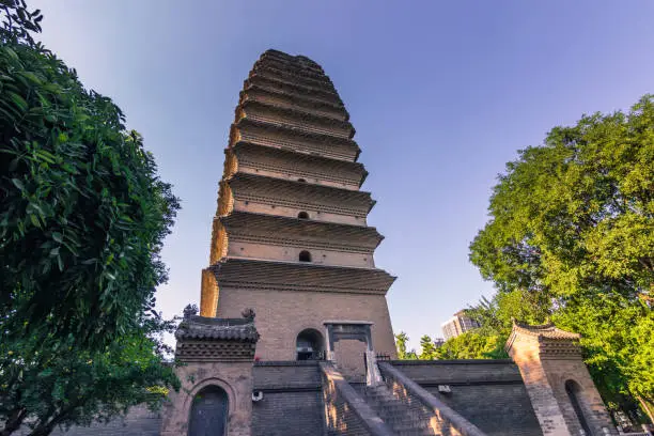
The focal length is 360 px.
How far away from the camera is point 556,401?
33.1 feet

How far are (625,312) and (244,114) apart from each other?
722 inches

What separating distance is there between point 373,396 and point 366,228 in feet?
26.4

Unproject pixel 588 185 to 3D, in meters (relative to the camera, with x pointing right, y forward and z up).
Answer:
(9.44, 12.82, 1.18)

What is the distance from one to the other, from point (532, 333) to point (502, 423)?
9.20 ft

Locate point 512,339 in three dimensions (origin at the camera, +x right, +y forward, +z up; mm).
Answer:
(6197, 11867, -4054)

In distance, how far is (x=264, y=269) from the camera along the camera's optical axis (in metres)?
13.1

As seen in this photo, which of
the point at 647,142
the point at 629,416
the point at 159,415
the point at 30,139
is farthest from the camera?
the point at 629,416

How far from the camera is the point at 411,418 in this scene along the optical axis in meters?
7.70

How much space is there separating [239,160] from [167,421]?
1175 cm

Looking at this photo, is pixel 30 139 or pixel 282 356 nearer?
pixel 30 139

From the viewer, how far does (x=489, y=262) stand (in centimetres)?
1702

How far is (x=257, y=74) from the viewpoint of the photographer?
21.3m

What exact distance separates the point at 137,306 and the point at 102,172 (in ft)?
7.46

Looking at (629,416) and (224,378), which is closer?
(224,378)

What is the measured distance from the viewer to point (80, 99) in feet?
13.5

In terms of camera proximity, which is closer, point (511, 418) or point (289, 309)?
point (511, 418)

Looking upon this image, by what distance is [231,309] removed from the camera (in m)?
12.3

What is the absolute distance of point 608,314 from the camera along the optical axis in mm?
12617

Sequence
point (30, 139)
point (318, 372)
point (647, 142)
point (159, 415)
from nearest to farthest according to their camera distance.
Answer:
point (30, 139), point (159, 415), point (318, 372), point (647, 142)

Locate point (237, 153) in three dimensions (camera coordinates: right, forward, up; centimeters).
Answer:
(-419, 1669, 304)

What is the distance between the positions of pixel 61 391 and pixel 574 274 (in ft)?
48.3

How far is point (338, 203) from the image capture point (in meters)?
16.8
